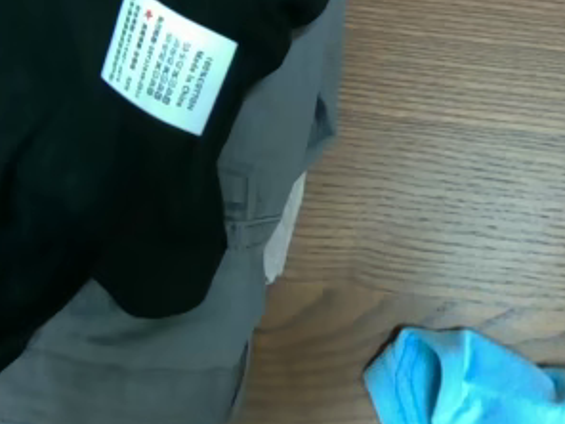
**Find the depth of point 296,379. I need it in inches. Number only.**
12.4

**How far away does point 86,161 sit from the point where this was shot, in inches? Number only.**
7.2

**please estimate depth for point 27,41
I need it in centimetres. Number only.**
18.3

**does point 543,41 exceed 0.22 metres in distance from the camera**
yes

